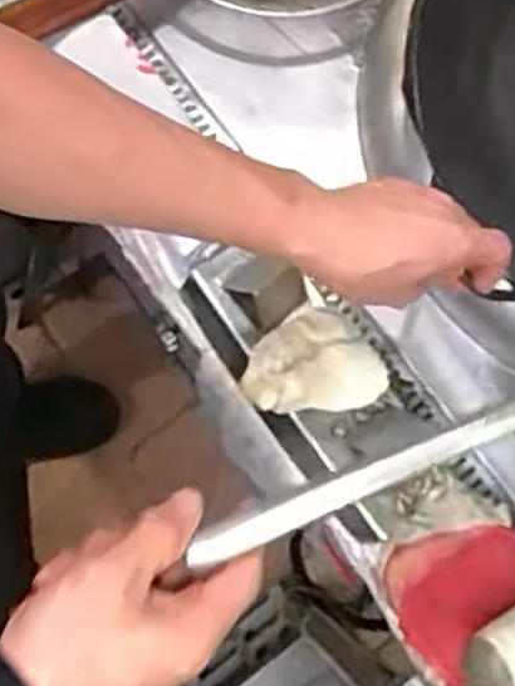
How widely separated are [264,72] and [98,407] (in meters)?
0.764

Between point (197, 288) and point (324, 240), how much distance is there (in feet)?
0.748

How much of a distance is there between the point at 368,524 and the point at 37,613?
364mm

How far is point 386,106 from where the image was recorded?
89.0 cm

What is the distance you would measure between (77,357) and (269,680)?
0.542 metres

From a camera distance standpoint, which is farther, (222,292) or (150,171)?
(222,292)

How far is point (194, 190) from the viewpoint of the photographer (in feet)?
1.765

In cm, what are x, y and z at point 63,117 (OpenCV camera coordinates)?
(-10.0, -11.6, 48.3)

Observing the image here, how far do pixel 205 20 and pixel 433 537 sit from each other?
50.6 centimetres

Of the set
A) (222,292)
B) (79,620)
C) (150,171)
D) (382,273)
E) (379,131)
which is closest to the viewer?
(79,620)

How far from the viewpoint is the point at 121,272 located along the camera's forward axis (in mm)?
1525

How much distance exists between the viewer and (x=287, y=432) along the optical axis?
0.748 m

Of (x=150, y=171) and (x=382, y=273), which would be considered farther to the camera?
(x=382, y=273)

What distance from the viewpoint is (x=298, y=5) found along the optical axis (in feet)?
2.728

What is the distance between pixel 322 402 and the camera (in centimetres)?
73.4

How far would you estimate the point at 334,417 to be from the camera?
78.0 cm

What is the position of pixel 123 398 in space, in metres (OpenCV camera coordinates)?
(-0.208, 0.083, 1.514)

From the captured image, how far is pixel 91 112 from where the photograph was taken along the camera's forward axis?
1.614 feet

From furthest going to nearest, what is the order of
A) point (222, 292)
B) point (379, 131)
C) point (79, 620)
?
point (379, 131), point (222, 292), point (79, 620)

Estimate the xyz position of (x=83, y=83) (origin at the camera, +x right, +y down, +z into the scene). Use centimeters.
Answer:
(-9.3, -13.8, 49.6)

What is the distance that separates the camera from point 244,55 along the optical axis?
892 millimetres

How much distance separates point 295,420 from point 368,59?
1.167ft

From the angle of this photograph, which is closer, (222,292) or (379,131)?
(222,292)
